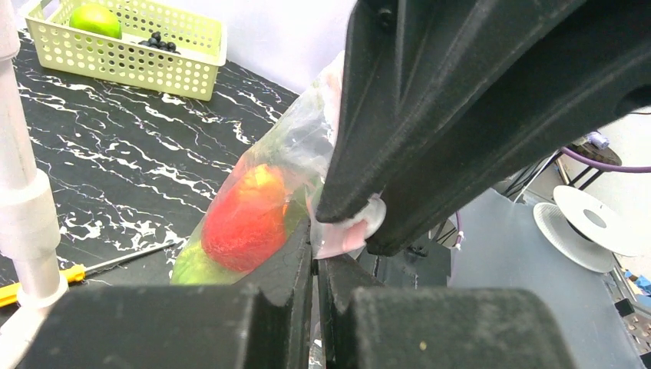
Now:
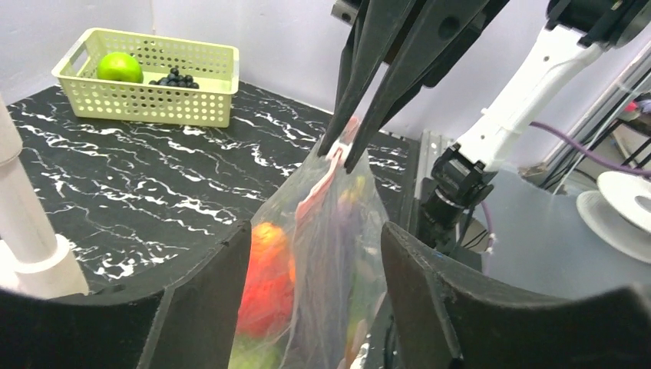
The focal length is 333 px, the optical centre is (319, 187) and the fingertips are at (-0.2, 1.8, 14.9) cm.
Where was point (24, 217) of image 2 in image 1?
[9, 134]
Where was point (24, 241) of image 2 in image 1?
[7, 162]
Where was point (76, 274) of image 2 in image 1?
[52, 214]
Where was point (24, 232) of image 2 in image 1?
[8, 151]
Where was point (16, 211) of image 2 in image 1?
[2, 124]
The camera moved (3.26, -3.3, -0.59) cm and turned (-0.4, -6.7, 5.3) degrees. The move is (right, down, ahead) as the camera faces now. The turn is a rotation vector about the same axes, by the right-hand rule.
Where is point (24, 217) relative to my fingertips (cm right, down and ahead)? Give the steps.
Same point in image 1: (9, 134)
Lens distortion: small
With the camera's turn undone = (9, 134) rotated by (0.4, 6.7, -5.3) degrees = (71, 161)
Disparity in y = 161 - 217 = -56 px
Pixels from centre = 161 - 187 = -26 px
Depth = (focal length * move down - pixels from centre * move ahead) / disparity = (333 * (-3.3) - (-26) * (-0.59)) / (-56) = (-1098.9 - 15.34) / (-56) = -1114.24 / (-56) = 19.9 cm
Right of the camera ~ -17.9 cm
Down from the camera ~ 1.8 cm
Offset = (right, down, depth) - fingertips = (-17.9, 1.8, 19.9) - (-0.2, 1.8, 14.9) = (-17.7, 0.0, 5.0) cm
Would the fingertips close on that exact spot? no
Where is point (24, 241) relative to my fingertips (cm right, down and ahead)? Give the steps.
Same point in image 1: (7, 162)
Lens distortion: small
With the camera's turn undone = (7, 162) rotated by (0.4, 6.7, -5.3) degrees = (72, 187)
Disparity in y = 187 - 241 = -54 px
Pixels from centre = 187 - 187 = 0 px
Depth = (focal length * move down - pixels from centre * move ahead) / disparity = (333 * (-3.3) - 0 * (-0.59)) / (-54) = (-1098.9 - 0) / (-54) = -1098.9 / (-54) = 20.4 cm
Right of the camera ~ -18.4 cm
Down from the camera ~ 3.4 cm
Offset = (right, down, depth) - fingertips = (-18.4, 3.4, 20.4) - (-0.2, 1.8, 14.9) = (-18.2, 1.6, 5.5) cm
Would the fingertips close on that exact spot? no
